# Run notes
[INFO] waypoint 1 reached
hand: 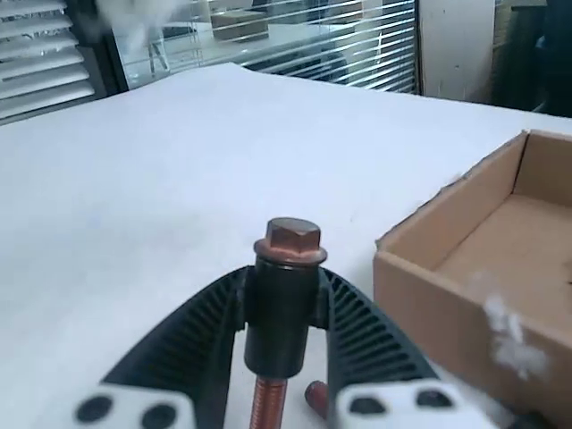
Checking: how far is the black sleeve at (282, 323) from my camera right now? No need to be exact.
115 mm
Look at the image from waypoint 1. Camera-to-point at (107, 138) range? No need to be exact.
446 mm
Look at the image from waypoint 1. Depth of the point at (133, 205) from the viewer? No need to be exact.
309 mm
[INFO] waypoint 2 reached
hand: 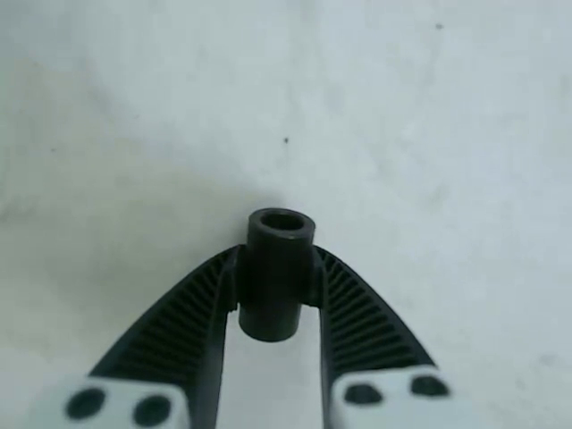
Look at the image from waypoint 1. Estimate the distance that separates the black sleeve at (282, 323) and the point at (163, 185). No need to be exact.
247 mm
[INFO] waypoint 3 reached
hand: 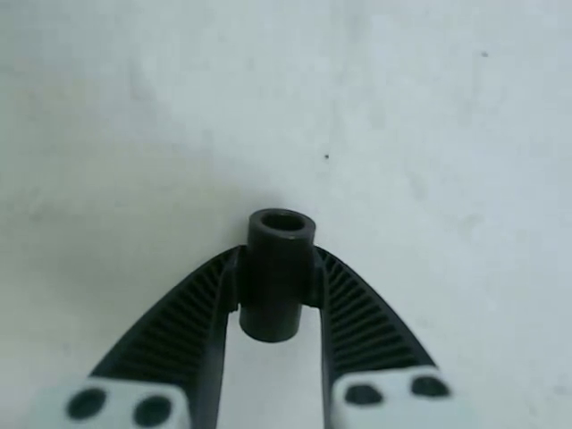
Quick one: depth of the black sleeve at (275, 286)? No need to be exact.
114 mm
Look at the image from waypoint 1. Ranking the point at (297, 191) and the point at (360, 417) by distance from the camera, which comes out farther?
the point at (297, 191)
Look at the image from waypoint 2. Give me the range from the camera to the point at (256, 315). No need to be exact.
119 mm
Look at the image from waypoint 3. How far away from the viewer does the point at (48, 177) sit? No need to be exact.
118 mm
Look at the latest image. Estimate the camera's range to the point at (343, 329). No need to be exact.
94 mm
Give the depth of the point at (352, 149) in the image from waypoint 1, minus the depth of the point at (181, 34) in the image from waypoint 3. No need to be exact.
252 mm
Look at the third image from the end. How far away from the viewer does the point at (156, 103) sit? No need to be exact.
550 mm
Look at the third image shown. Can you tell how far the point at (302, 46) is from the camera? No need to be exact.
108 mm
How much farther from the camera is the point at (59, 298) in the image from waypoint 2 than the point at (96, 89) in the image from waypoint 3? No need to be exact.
20 mm
